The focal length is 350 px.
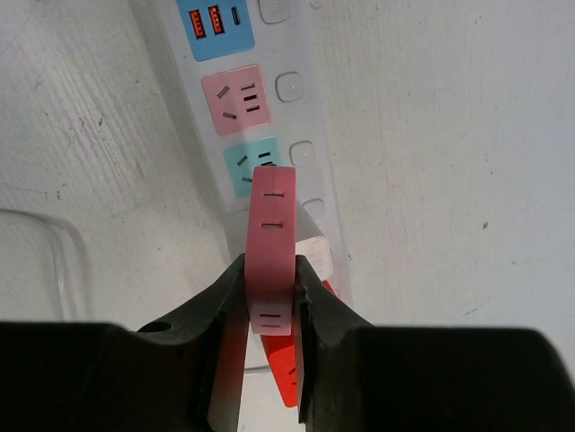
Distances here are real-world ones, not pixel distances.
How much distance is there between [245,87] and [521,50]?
0.715ft

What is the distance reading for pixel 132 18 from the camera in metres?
0.196

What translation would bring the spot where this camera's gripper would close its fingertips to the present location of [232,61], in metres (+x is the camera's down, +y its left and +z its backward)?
(-0.107, 0.025, -0.049)

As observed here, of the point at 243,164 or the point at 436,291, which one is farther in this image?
the point at 436,291

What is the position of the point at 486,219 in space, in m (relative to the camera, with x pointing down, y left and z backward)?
(-0.002, -0.191, -0.335)

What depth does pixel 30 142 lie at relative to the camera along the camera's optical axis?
211 millimetres

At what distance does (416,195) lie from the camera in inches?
11.89

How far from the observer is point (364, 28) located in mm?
230

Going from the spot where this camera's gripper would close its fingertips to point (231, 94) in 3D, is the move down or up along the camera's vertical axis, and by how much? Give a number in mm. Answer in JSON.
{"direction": "up", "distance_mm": 90}

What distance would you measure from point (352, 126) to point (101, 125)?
16.9 centimetres

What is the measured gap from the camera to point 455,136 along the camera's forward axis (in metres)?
0.285

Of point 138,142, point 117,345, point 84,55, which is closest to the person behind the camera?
point 117,345

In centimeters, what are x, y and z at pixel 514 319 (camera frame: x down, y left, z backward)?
(11.8, -27.5, -42.3)

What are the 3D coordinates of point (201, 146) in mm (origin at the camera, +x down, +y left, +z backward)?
(-47, 54, -222)

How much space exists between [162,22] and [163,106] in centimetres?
4.7

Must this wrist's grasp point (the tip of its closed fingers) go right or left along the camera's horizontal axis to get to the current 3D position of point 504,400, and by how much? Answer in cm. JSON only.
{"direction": "right", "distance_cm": 2.5}

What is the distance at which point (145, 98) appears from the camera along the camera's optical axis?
216 mm

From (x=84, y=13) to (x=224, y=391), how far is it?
0.211 m

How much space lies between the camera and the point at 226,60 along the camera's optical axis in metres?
0.197

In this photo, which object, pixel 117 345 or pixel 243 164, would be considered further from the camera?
pixel 243 164

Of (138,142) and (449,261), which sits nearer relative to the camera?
(138,142)

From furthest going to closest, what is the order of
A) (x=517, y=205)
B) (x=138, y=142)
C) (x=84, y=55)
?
(x=517, y=205) → (x=138, y=142) → (x=84, y=55)

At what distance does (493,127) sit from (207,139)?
23.5 cm

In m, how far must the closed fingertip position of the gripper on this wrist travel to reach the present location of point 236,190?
0.092

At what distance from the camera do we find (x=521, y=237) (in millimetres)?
360

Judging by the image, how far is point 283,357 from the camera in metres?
0.193

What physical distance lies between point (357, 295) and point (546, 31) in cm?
26.1
